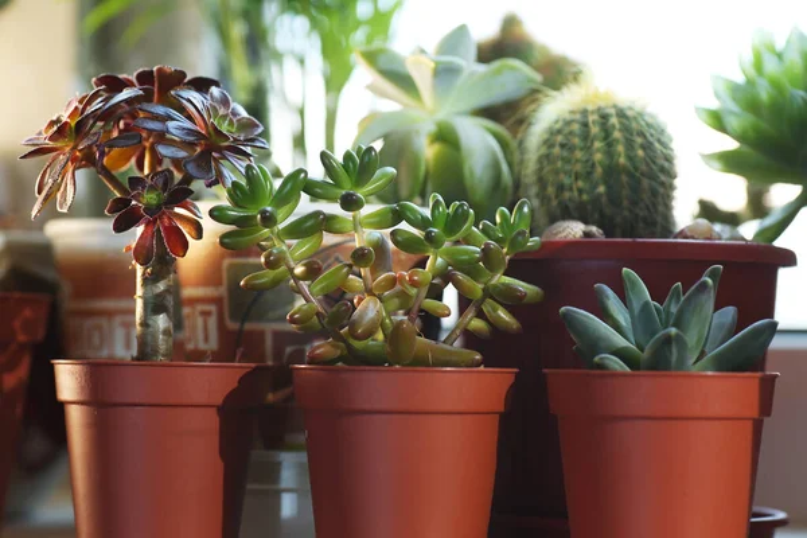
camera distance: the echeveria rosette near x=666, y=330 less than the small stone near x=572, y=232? yes
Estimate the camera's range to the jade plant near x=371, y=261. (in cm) 56.4 cm
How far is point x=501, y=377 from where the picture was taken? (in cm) 57.0 cm
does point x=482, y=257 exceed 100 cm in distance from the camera no
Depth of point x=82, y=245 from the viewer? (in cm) 86.2 cm
